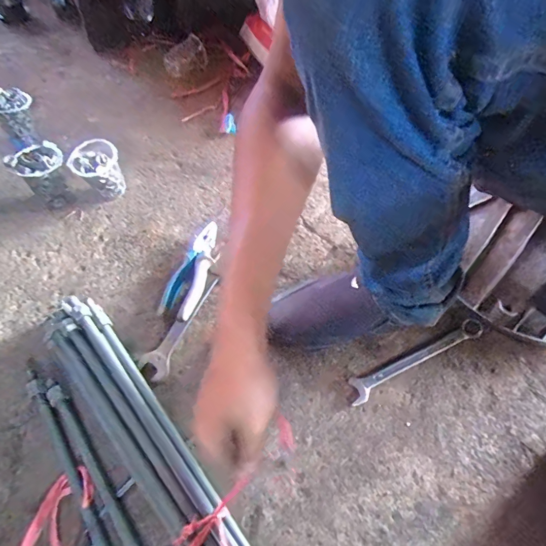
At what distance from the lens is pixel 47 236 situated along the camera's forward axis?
0.620 metres

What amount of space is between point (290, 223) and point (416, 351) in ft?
0.954

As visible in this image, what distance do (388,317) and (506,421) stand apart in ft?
0.655

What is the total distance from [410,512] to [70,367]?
42.9cm

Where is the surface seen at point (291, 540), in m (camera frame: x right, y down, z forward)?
(0.019, 0.280, 0.406)

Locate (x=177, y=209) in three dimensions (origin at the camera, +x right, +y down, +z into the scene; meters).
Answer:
(-0.165, -0.109, 0.668)

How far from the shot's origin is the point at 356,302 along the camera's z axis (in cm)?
50.0

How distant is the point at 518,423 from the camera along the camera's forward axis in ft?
1.592

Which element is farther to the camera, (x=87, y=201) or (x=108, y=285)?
(x=87, y=201)

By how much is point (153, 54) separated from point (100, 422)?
844 mm

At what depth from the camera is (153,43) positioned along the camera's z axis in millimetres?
933

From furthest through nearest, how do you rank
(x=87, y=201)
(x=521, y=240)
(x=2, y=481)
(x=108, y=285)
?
(x=87, y=201) > (x=108, y=285) > (x=521, y=240) > (x=2, y=481)

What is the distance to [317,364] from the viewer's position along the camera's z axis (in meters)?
0.515

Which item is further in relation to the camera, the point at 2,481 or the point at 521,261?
the point at 521,261

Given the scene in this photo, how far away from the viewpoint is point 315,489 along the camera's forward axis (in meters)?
0.434

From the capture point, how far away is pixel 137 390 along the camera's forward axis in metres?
0.474

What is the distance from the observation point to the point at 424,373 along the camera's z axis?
1.682 feet

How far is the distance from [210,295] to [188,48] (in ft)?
2.057

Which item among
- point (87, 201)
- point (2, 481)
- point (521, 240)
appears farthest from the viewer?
point (87, 201)

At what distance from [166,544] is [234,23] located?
1.124 m

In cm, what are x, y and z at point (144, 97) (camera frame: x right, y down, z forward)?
(-29.5, -40.3, 88.9)

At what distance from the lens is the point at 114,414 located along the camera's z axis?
1.498 feet

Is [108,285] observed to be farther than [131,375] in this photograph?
Yes
